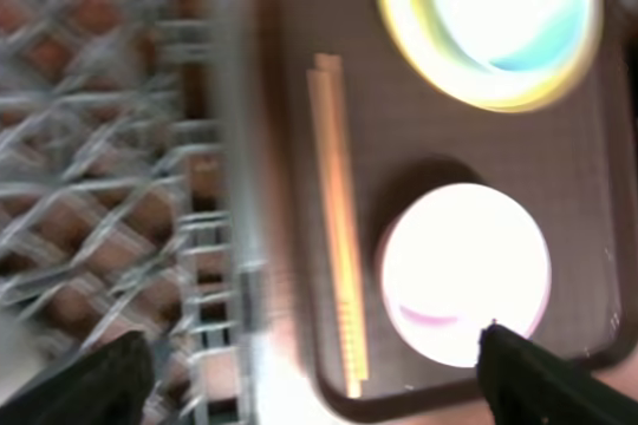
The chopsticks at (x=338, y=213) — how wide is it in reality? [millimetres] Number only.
24

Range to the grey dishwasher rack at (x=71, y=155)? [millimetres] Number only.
239

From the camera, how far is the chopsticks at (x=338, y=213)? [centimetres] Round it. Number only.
28

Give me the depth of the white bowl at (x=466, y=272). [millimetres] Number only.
296

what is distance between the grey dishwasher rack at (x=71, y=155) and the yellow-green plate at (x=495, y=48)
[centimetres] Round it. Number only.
32

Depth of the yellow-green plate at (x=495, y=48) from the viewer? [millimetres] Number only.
307

